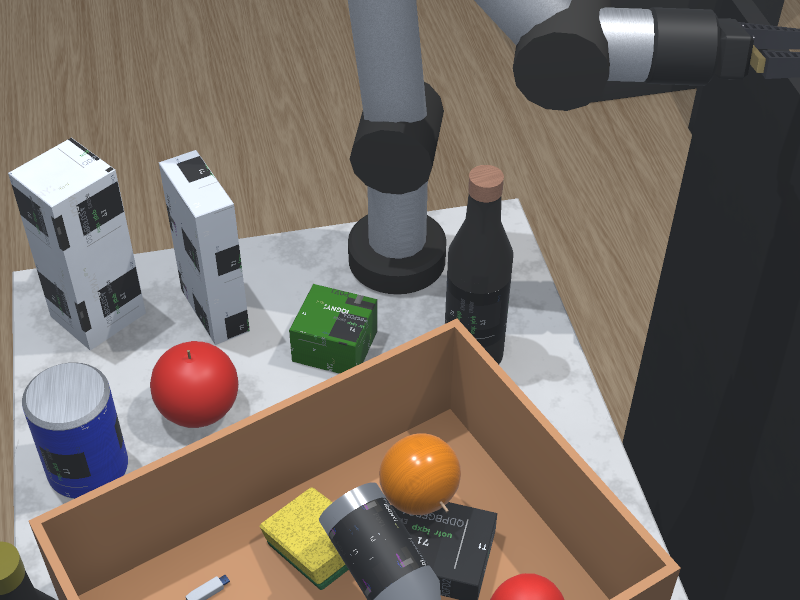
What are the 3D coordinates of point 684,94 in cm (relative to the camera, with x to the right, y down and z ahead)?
(68.5, -49.5, 297.1)

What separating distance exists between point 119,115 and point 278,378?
72.94 inches

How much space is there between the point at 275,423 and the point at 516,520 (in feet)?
0.77

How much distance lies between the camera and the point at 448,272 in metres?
1.14

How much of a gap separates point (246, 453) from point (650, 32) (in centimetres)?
48.6

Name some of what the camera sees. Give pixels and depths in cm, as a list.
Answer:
- bottle [481, 264]: 110.7 cm
- sponge [305, 539]: 102.8 cm

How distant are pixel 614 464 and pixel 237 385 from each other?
14.07 inches

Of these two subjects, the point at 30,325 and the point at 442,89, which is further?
the point at 442,89

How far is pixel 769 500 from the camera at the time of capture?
1341 millimetres

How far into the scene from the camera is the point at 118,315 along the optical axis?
1.24 metres

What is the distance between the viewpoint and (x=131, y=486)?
985 mm

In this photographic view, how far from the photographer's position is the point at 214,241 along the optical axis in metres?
1.14

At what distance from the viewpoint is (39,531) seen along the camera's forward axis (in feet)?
3.11

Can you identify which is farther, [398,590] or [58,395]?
[58,395]

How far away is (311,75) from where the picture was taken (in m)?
3.02

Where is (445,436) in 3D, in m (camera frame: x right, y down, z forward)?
(0.043, 0.128, 1.157)

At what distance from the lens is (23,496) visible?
1112mm

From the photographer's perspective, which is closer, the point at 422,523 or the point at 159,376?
the point at 422,523
